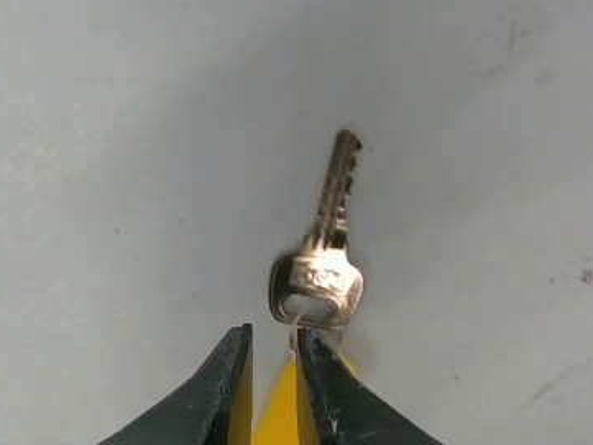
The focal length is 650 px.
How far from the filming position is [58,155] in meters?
0.15

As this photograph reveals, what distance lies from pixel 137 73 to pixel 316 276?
2.67 inches

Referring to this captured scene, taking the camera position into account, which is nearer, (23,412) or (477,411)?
(23,412)

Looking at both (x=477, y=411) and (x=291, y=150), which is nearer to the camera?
(x=291, y=150)

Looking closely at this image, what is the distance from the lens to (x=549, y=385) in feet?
0.63

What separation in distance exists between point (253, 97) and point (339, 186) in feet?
0.10

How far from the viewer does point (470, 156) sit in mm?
170

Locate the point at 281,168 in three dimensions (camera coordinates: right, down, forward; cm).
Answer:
(-0.4, -1.3, 16.3)

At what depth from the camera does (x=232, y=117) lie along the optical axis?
158 mm

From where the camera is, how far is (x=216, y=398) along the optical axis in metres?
0.10

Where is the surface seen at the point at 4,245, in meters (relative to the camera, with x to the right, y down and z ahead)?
(-0.072, 0.006, 0.157)

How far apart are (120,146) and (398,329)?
8.9 centimetres

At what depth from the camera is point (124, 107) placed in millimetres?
153

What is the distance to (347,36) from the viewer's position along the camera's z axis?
157mm

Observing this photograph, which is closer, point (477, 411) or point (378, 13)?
point (378, 13)

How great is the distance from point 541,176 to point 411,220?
0.04 metres

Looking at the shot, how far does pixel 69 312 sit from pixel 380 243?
3.28 inches

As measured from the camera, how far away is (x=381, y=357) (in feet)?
0.59

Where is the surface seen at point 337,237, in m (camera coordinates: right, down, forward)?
(0.011, 0.004, 0.169)

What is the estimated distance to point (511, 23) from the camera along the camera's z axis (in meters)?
0.16

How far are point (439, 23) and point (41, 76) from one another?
9.5 cm
